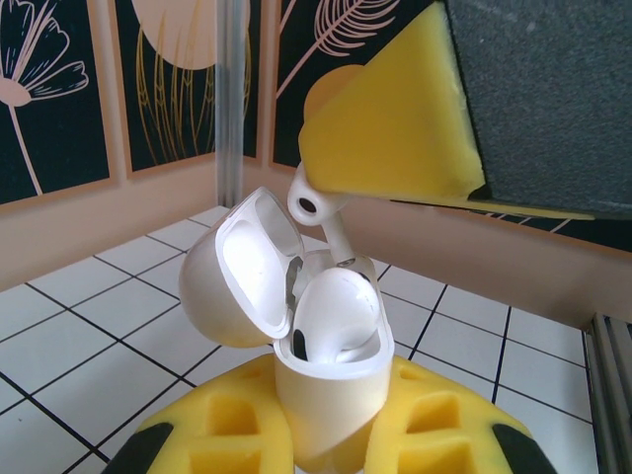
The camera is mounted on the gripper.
depth reading for the lid located at x=243, y=268 (centimetres): 6.5
the spot at x=363, y=23 vs the white charging case located at x=330, y=385 closest: white charging case located at x=330, y=385
nearer of the spot at x=22, y=453 and the spot at x=336, y=383: spot at x=336, y=383
